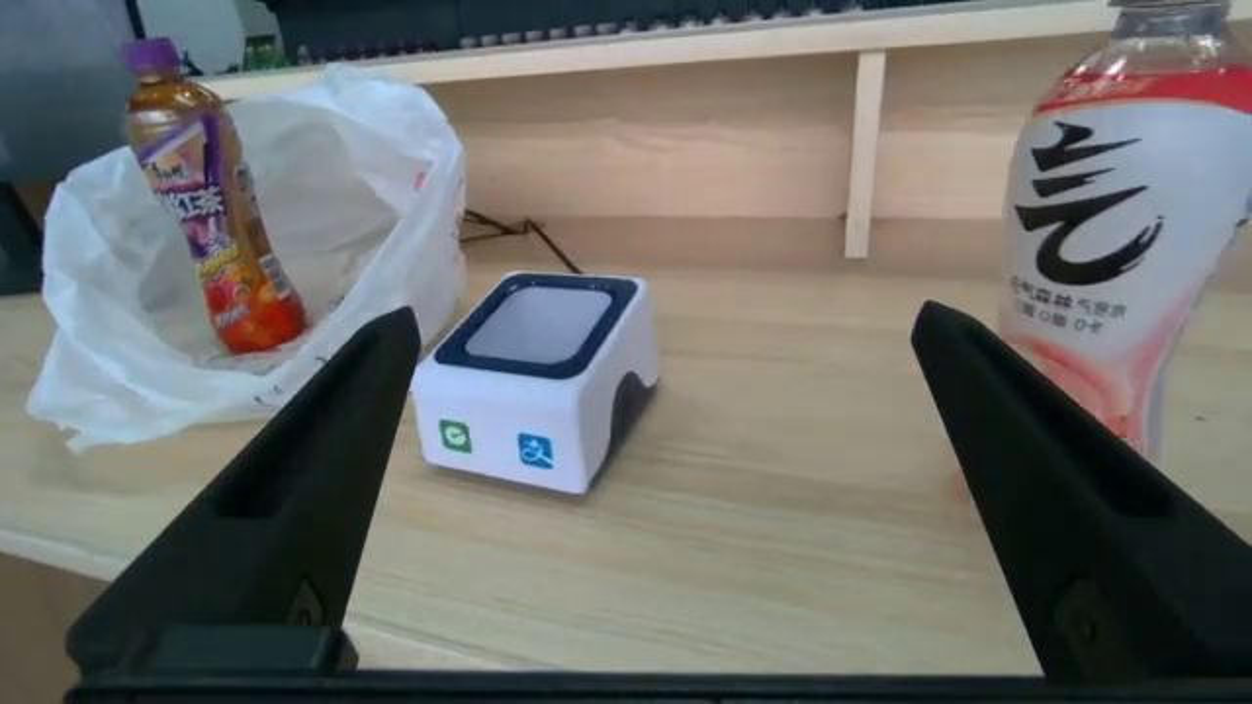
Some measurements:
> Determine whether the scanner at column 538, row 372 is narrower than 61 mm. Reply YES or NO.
NO.
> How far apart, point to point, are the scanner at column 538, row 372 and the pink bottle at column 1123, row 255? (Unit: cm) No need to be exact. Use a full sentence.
The distance separating the scanner at column 538, row 372 and the pink bottle at column 1123, row 255 is roughly 22 cm.
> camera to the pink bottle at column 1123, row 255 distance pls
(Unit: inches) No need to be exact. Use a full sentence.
From the lens, the pink bottle at column 1123, row 255 is about 8 in away.
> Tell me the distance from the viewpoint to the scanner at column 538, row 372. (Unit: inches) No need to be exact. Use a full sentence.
The scanner at column 538, row 372 lies at roughly 12 in from the camera.
